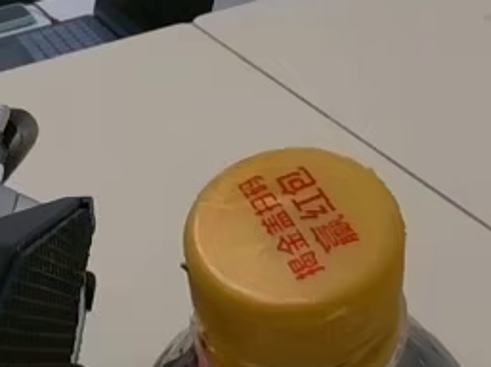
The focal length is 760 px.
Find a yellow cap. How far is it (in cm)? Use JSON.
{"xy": [295, 234], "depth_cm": 9.0}
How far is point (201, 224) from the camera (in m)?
0.09
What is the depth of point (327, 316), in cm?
8.5
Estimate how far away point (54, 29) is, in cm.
99.6
